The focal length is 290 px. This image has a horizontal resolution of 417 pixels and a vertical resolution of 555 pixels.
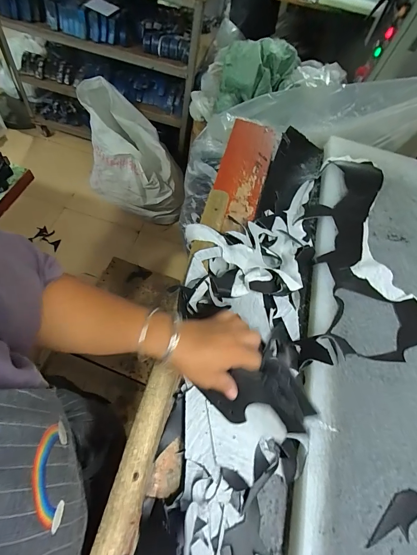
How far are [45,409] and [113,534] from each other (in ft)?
0.682

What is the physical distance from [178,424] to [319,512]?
19.8 centimetres

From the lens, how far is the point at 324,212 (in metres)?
0.618

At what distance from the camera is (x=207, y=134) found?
920 millimetres

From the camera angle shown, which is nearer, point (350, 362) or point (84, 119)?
point (350, 362)

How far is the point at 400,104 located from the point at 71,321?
33.46 inches

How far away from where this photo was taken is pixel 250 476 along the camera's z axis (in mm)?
397

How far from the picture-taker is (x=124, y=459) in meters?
0.359

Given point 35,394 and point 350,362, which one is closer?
point 35,394

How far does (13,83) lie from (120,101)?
2.759 ft

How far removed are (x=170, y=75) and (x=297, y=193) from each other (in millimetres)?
1185

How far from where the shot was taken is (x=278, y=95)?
0.866 meters

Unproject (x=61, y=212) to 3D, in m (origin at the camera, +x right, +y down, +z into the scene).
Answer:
(-0.879, -0.397, 1.632)

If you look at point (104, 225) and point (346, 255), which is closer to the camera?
point (346, 255)

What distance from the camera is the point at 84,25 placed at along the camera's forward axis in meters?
1.173

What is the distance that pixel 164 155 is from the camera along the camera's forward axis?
1506mm

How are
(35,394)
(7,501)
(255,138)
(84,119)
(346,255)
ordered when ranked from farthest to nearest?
(84,119), (255,138), (346,255), (35,394), (7,501)

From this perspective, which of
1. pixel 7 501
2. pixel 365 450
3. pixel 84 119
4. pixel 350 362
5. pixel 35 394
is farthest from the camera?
pixel 84 119

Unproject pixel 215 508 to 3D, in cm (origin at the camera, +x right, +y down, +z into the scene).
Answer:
(0.5, 28.9, 39.7)

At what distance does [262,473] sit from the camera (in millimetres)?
422

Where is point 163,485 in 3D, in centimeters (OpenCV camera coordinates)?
(-6.0, 26.0, 38.9)

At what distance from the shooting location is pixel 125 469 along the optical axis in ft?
1.159

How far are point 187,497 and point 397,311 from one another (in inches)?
17.34
